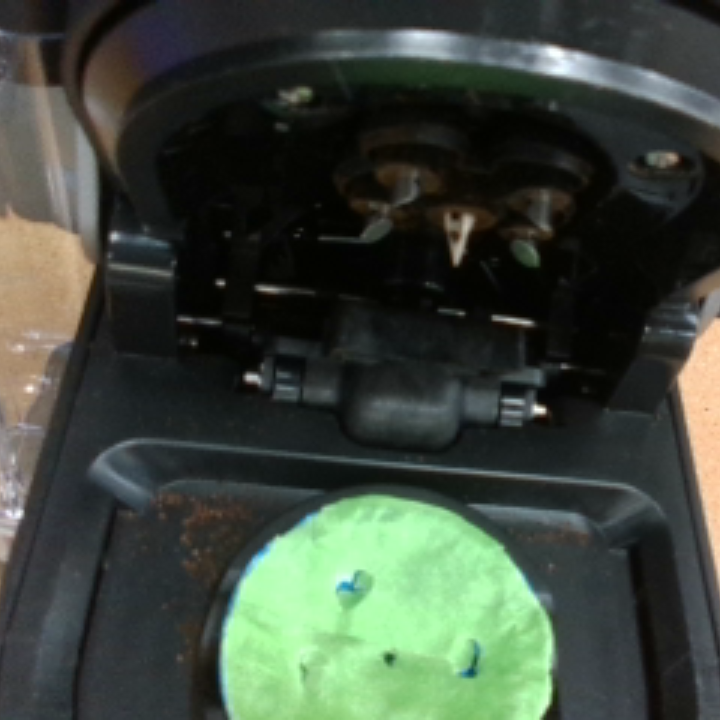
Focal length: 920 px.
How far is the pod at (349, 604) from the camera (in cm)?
15.1
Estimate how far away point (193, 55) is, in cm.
9.5
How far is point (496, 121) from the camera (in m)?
0.120
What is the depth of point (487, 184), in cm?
12.6
